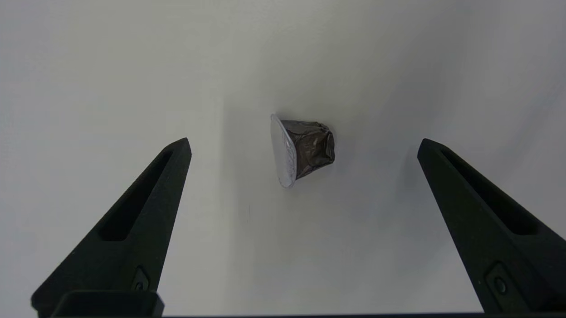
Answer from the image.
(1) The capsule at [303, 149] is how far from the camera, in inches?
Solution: 5.3 in.
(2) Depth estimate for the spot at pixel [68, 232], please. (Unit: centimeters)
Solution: 23.6 cm.
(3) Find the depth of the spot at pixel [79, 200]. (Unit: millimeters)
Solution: 214 mm.
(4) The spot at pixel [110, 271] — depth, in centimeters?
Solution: 6.4 cm.
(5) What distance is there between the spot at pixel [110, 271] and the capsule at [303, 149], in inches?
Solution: 3.5 in.
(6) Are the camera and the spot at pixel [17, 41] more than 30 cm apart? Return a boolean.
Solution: False
